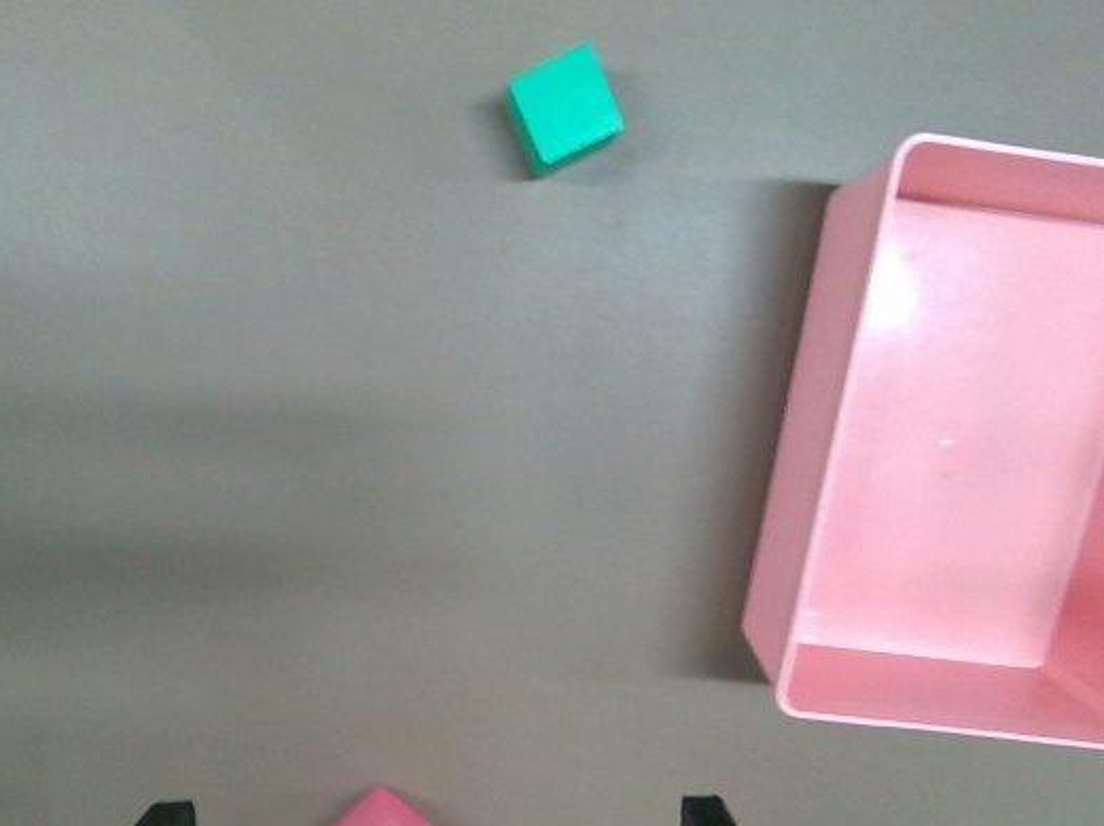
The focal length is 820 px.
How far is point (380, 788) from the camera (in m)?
0.590
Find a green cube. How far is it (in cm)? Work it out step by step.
Pixel: (562, 106)
Endpoints: (518, 131), (607, 86)
Span in pixels = √((607 − 518)² + (131 − 86)²) = 100 px
Actual span ≈ 5.3 cm
Distance from the camera = focal length × actual span ÷ span in pixels = 820 × 5.3 ÷ 100 = 43.5 cm
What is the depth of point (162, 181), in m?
0.498
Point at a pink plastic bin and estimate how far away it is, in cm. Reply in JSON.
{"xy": [963, 562], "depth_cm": 56.2}
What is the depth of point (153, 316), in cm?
51.6
